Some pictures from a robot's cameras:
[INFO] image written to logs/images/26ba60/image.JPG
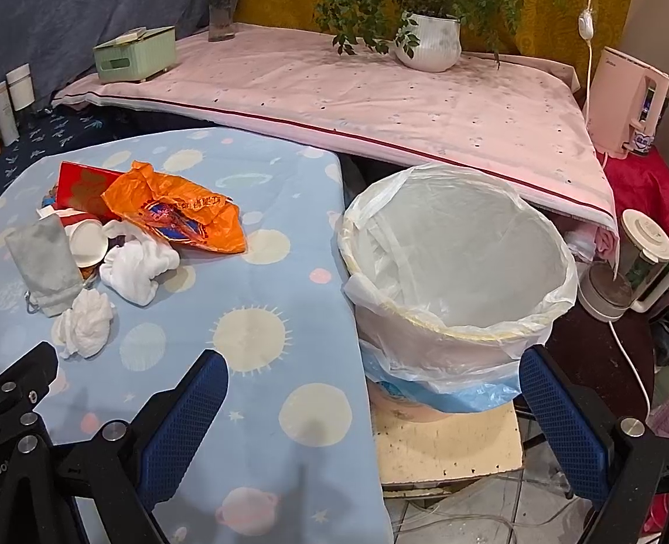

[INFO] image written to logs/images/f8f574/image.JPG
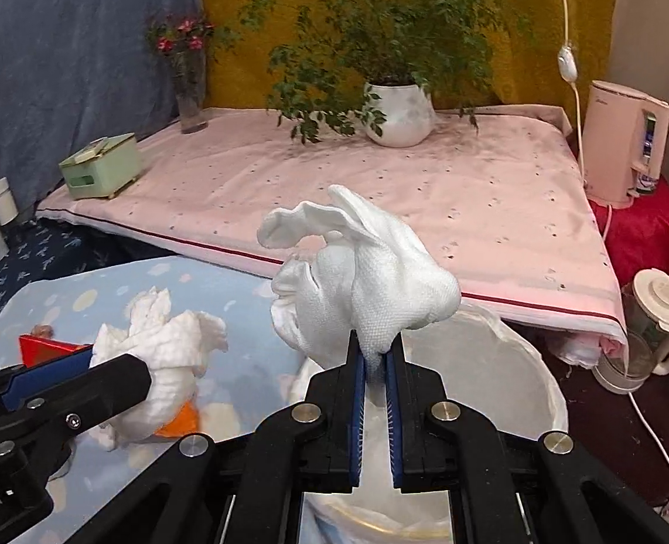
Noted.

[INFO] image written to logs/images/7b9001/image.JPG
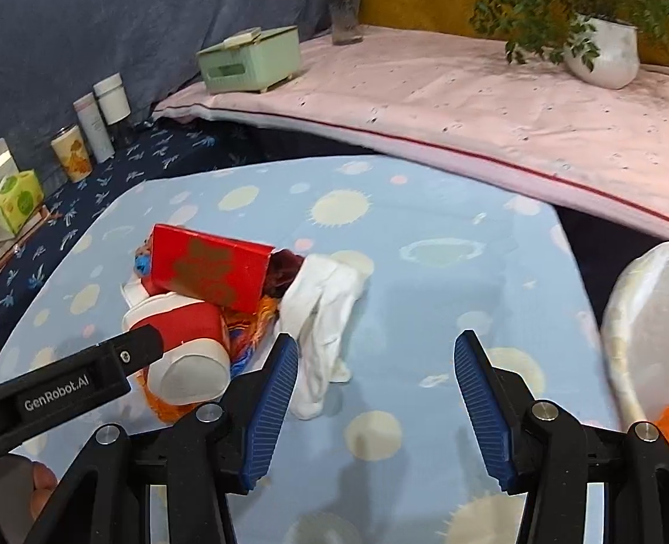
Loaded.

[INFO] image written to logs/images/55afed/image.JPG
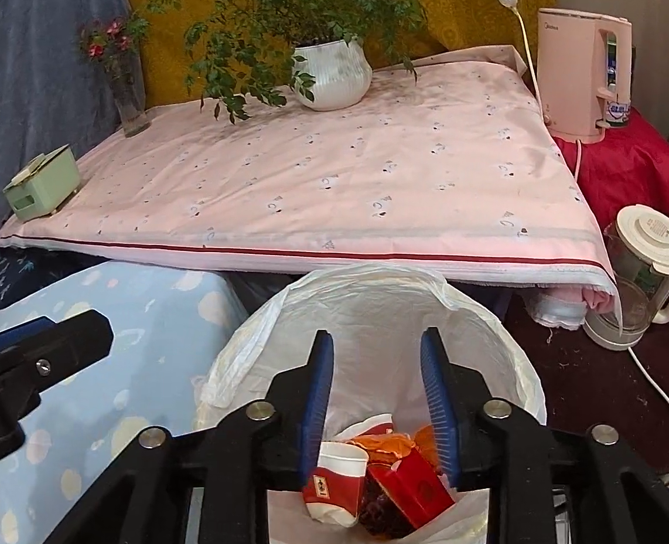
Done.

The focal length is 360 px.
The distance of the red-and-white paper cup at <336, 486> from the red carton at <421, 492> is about 8.4 cm.
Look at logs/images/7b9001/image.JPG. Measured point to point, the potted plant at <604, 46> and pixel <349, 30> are 75.7 cm apart.
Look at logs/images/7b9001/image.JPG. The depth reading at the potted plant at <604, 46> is 41.4 cm.
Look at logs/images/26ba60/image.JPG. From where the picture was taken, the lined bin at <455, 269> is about 50.9 cm away.
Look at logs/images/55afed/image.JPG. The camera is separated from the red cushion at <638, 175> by 44.9 cm.
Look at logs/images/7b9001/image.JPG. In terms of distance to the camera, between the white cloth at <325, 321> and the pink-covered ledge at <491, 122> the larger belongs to the pink-covered ledge.
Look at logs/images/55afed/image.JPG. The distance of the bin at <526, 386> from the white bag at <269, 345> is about 20.8 cm.
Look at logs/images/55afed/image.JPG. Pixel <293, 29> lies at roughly 61.8 cm from the camera.
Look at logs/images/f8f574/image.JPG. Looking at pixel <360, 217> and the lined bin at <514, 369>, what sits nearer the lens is pixel <360, 217>.
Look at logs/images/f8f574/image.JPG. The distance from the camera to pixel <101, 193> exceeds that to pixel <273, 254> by 22.2 cm.
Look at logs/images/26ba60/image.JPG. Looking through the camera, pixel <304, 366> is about 27.0 cm away.
